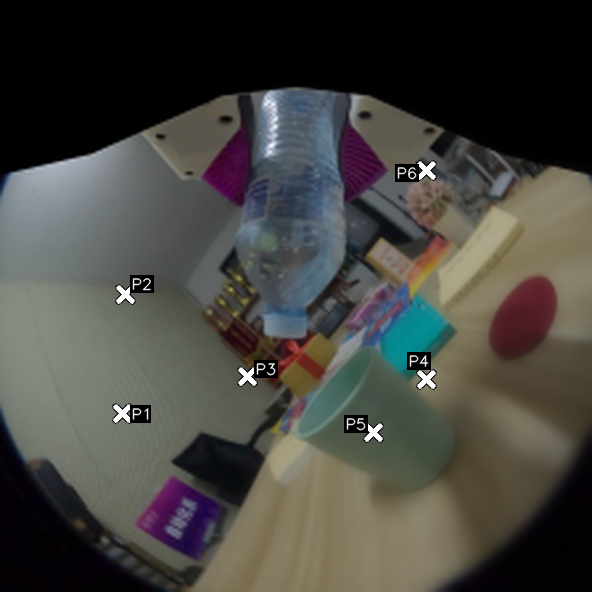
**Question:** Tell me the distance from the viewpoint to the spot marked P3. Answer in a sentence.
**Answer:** The camera is separated from the spot marked P3 by 9.7 feet.

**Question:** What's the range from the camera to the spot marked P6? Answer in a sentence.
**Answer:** Along the camera's viewing axis, the spot marked P6 is 8.7 feet out.

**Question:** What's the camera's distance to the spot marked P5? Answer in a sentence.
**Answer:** The distance between the camera and the spot marked P5 comes out to 0.4 feet.

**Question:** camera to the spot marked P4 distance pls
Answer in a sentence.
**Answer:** By my estimate, the spot marked P4 is 0.8 feet from the camera.

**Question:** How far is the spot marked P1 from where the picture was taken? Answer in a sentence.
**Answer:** The scene depth at the spot marked P1 is 3.9 feet.

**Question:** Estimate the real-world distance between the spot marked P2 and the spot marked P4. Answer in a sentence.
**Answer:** The straight-line distance between the spot marked P2 and the spot marked P4 is 10.3 feet.

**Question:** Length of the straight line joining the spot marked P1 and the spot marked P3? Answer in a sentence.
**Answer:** The Euclidean distance from the spot marked P1 to the spot marked P3 measures 6.3 feet.

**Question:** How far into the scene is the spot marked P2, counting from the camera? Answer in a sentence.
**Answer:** The picture puts the spot marked P2 at a depth of 7.7 feet.

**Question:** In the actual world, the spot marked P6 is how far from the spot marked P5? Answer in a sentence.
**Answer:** distance from the spot marked P6 to the spot marked P5 is roughly 12.4 feet

